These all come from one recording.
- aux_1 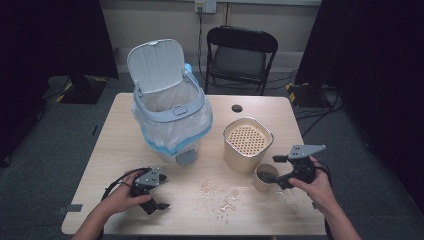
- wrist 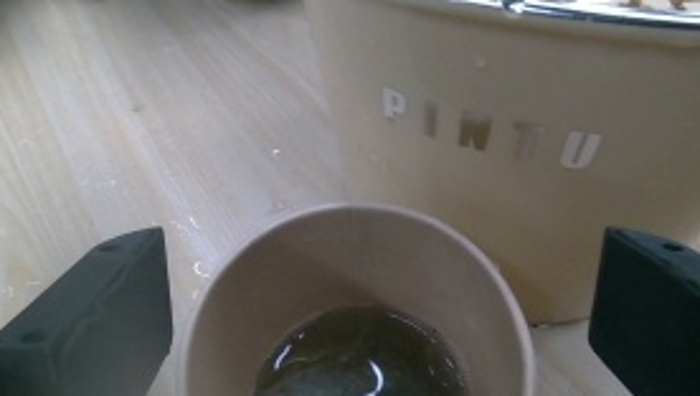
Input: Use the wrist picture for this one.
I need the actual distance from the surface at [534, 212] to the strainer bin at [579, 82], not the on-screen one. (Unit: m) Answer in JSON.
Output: {"result_m": 0.044}
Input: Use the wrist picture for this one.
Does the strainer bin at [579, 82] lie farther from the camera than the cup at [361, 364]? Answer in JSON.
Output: {"result": false}
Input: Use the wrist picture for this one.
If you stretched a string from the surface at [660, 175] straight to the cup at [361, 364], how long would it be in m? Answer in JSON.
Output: {"result_m": 0.089}
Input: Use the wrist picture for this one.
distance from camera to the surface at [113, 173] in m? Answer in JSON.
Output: {"result_m": 0.257}
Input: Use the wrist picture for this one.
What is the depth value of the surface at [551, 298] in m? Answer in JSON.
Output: {"result_m": 0.180}
